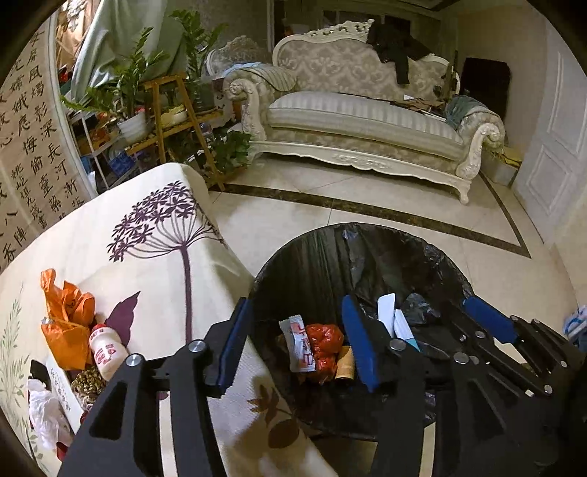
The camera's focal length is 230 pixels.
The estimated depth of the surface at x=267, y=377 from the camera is 11.0 cm.
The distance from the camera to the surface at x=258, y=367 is 11.2 cm.
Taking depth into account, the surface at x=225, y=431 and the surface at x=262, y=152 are 162.4 cm apart.
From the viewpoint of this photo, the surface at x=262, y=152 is 150.0 cm away.
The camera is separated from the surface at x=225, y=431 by 8.4 cm.
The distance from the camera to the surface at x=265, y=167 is 148.3 cm.
